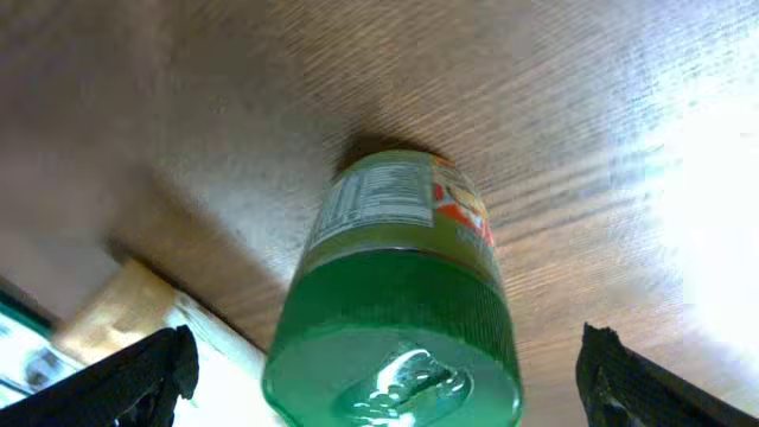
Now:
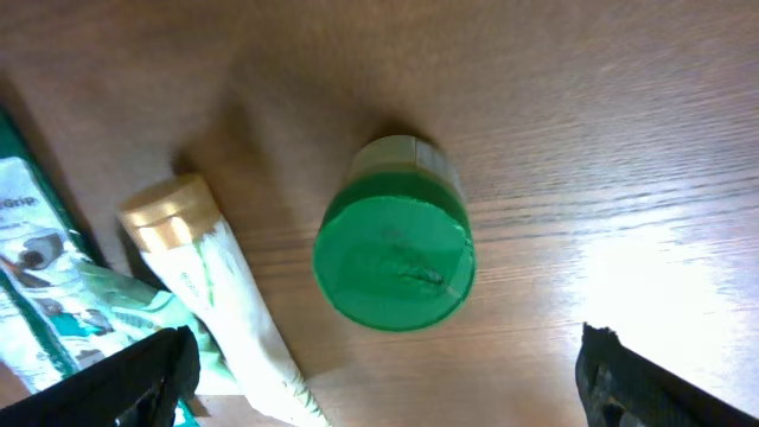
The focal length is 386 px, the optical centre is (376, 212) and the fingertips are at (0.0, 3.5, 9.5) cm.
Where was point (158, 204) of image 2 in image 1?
[92, 319]
